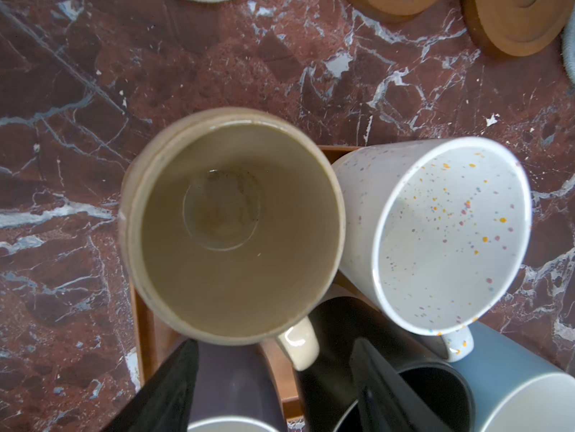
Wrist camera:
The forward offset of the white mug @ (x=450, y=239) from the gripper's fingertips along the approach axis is 5.8 centimetres.
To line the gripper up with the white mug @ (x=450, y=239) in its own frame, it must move 1.2 centimetres up.
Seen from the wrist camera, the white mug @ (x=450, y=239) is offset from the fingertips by 10.4 centimetres to the right.
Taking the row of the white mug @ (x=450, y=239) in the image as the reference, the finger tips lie below it.
